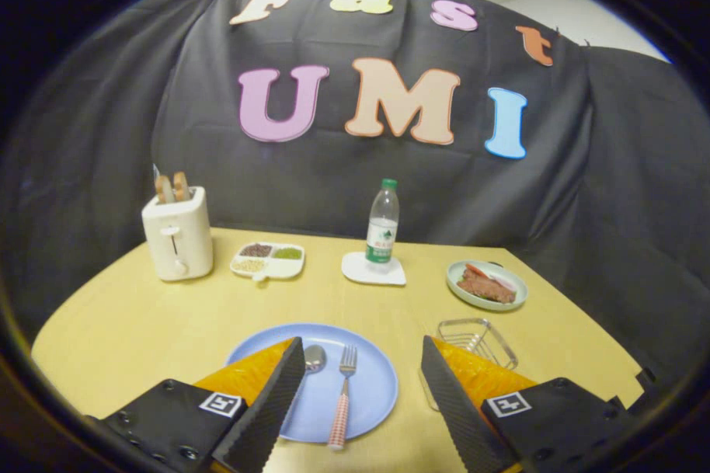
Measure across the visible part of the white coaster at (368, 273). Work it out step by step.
Actual size ≈ 14.3 cm
Opposite edges: (341, 265), (403, 270)
Size in pixels = √((403 − 341)² + (270 − 265)²) = 62 px
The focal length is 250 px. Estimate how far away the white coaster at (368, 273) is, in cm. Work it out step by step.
Distance = focal length × actual size / size in pixels = 250 × 14.3 / 62 = 57.7 cm
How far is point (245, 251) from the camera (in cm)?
54.6
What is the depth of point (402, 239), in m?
0.864
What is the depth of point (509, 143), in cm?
72.9
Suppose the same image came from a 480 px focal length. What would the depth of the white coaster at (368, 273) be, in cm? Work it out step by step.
Distance = focal length × actual size / size in pixels = 480 × 14.3 / 62 = 110.7 cm
